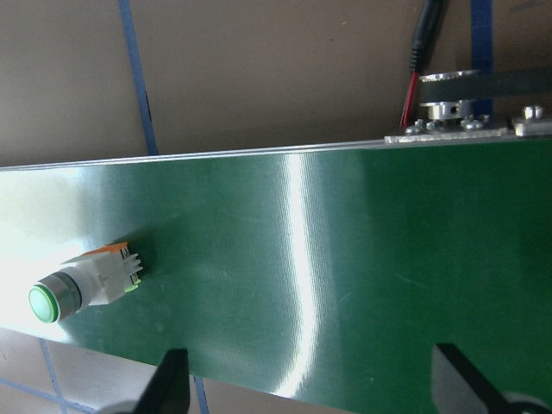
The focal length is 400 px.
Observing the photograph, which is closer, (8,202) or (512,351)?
(512,351)

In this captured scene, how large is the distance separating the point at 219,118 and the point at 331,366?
183mm

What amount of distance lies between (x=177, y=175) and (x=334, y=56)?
0.391 ft

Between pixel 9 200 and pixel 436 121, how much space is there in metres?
0.319

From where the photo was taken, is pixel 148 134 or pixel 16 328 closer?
pixel 148 134

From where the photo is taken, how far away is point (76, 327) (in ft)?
1.072

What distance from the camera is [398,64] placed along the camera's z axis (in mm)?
228

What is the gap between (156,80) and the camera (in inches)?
12.01

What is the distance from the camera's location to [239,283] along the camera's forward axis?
239 millimetres

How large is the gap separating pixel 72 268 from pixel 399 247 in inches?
7.84

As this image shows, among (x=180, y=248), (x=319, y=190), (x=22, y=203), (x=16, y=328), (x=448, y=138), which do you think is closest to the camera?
(x=448, y=138)

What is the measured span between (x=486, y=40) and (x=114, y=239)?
10.13 inches

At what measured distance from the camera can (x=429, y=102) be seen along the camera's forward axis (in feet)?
0.619

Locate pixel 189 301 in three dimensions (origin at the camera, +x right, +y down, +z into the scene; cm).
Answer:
(-5.9, 6.2, 26.2)

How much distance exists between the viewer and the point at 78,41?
0.328 m

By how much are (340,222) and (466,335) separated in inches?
3.12

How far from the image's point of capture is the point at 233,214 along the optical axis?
227 millimetres

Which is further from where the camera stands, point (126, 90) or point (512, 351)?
point (126, 90)

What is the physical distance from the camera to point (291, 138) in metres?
0.270

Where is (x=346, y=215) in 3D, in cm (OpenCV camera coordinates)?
(3.3, 0.4, 19.7)

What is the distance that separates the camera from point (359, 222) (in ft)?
0.641

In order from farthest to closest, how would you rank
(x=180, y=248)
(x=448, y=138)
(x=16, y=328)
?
(x=16, y=328), (x=180, y=248), (x=448, y=138)

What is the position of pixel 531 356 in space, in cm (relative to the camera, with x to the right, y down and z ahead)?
(11.3, 6.7, 17.8)
